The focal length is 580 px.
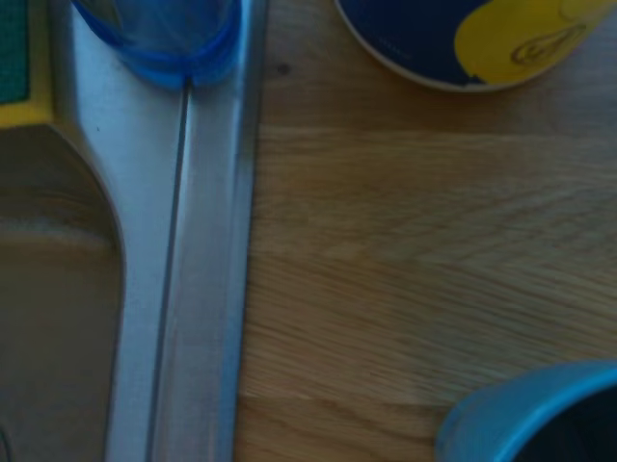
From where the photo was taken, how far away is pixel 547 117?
222 mm

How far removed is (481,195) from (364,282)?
5.5 cm

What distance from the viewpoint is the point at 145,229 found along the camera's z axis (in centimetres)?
21.2

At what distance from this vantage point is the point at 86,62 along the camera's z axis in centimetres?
22.1

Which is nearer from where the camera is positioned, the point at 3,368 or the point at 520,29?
the point at 520,29

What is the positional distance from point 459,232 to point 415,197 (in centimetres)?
2.1

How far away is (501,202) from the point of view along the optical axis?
0.217 metres

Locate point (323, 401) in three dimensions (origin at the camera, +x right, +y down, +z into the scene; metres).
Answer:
(0.002, 0.060, 0.206)

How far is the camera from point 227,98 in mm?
220

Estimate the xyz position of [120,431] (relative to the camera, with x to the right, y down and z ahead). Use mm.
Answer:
(-67, 67, 198)

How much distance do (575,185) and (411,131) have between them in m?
0.064

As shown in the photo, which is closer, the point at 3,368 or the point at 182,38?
the point at 182,38

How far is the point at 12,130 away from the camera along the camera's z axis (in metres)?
0.217

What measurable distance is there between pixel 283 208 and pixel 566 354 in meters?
0.115

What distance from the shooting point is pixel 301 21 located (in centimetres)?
22.5

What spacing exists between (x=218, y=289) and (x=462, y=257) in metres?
0.090

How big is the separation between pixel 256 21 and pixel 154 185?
0.074 metres

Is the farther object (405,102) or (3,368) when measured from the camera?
(3,368)

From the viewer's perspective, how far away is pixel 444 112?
0.222 m

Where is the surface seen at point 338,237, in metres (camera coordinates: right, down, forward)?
(0.008, 0.001, 0.215)

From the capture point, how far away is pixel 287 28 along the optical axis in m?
0.225
